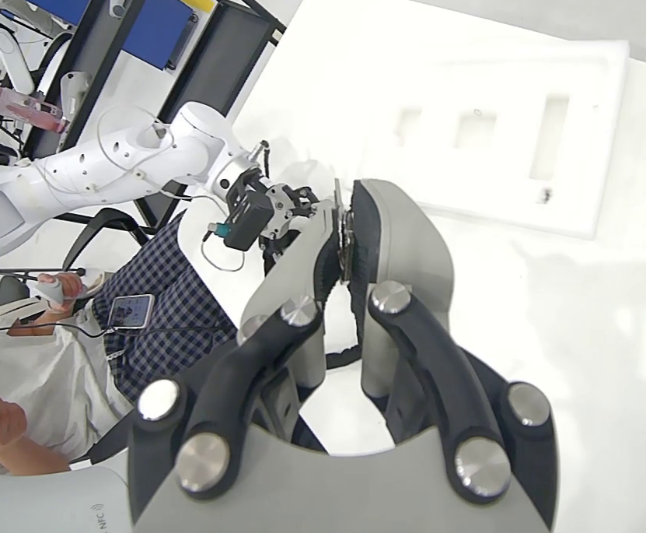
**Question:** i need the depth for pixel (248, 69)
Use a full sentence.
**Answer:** In this image, the depth of pixel (248, 69) is roughly 104.0 centimeters.

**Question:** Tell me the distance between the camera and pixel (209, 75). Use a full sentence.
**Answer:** The distance between the camera and pixel (209, 75) comes out to 116.4 centimeters.

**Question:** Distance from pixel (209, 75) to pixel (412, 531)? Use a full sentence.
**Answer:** Pixel (209, 75) lies at a distance from pixel (412, 531) of about 134.8 centimeters.

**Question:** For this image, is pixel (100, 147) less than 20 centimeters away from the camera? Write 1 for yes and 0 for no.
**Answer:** 0

